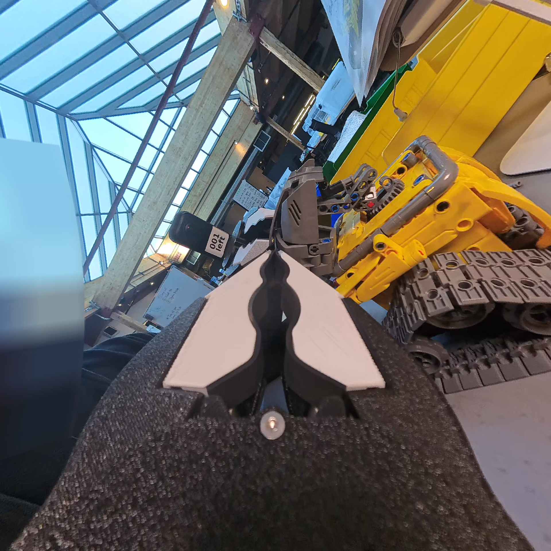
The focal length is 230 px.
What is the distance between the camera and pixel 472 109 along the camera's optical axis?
27.2 cm

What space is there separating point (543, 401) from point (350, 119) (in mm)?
749

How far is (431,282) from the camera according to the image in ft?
0.42

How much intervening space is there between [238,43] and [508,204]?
19.308ft

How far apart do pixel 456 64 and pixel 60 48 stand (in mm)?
6083

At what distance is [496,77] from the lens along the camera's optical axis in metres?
0.27

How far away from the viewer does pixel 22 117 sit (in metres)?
4.06

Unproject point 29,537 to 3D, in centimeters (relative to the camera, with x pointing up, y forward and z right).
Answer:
(-4.5, 4.0, -4.3)

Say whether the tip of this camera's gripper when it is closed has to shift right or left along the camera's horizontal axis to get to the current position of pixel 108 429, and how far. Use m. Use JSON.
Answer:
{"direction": "left", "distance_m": 0.039}

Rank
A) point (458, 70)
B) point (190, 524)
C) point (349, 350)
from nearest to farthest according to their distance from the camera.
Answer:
1. point (190, 524)
2. point (349, 350)
3. point (458, 70)

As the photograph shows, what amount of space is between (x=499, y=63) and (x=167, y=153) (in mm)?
5598

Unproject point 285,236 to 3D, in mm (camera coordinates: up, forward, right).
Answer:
(27, 158, 7)

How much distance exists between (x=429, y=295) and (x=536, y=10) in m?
0.24

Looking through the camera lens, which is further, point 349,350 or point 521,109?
point 521,109

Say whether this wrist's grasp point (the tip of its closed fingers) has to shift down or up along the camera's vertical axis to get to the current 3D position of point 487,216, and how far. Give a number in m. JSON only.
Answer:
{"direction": "up", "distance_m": 0.021}

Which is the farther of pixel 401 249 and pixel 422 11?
pixel 422 11

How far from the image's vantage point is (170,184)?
4.91 metres

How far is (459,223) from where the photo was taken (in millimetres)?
124

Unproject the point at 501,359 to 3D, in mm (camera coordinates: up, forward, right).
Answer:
(-53, 147, 143)

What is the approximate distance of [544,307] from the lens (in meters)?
0.12

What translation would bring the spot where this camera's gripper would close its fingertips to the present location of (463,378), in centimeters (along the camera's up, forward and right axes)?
(-8.5, 0.6, 12.9)

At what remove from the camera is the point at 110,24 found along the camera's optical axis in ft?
12.49

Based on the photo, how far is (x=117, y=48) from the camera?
4230mm

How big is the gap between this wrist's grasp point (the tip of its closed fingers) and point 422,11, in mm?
204

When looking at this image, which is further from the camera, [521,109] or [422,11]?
[521,109]

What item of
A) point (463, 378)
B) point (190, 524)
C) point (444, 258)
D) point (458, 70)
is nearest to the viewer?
point (190, 524)

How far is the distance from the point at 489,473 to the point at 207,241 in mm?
340
